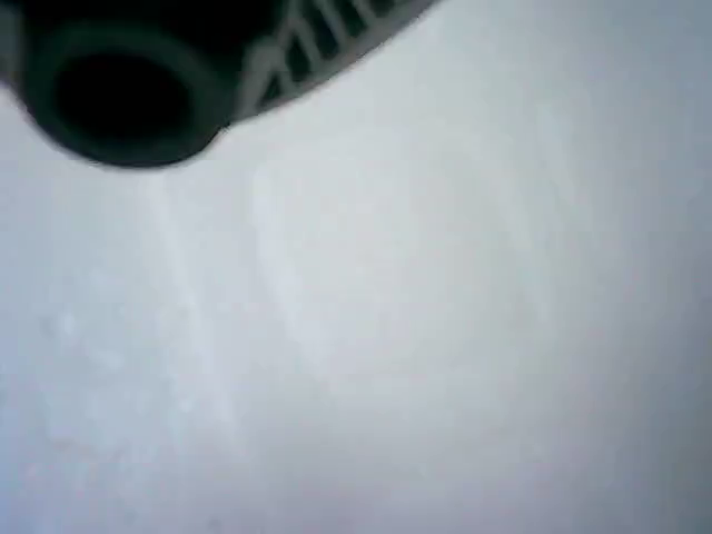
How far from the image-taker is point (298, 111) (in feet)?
0.646

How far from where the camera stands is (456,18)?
182mm

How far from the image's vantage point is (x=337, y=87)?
193mm

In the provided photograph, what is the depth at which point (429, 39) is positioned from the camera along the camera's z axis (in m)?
0.185

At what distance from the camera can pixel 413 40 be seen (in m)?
0.185

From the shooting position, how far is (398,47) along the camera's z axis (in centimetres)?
18.6
